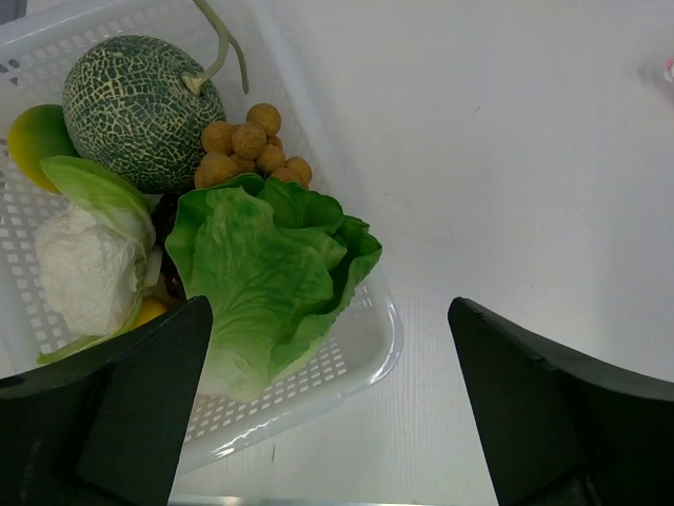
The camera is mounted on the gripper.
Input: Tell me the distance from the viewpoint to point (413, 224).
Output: 40.6 cm.
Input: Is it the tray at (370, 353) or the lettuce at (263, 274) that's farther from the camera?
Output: The tray.
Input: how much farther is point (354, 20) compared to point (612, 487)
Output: 35.3 cm.
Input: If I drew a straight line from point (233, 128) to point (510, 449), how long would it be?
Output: 28.0 cm.
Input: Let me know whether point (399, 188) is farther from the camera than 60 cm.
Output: No.
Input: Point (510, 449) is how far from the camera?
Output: 10.2 cm.
